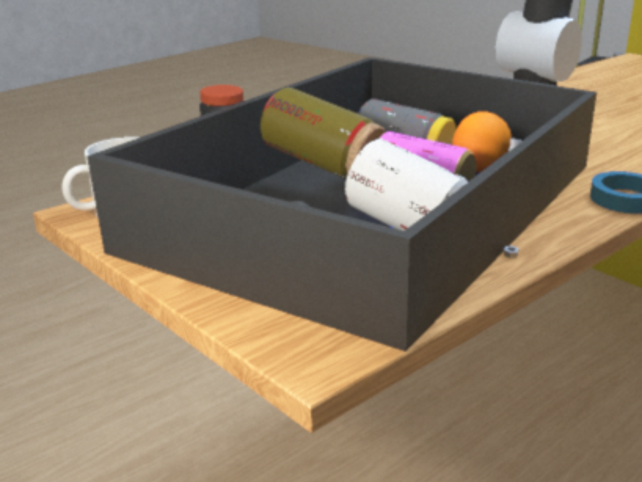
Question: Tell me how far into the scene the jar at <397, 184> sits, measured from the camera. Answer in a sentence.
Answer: Relative to the camera, the jar at <397, 184> sits at a depth of 82.2 cm.

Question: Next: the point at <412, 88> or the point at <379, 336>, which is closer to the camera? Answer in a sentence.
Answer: Comparing the point at <412, 88> with the point at <379, 336>, the nearer to the camera is the point at <379, 336>.

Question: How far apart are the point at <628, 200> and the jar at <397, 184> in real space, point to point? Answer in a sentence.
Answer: Measured point to point, the point at <628, 200> and the jar at <397, 184> are 37.2 cm apart.

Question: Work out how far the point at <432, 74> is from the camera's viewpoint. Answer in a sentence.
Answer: The camera is separated from the point at <432, 74> by 124.4 cm.

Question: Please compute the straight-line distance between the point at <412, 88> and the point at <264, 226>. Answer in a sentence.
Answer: As the crow flies, the point at <412, 88> to the point at <264, 226> is 60.6 cm.

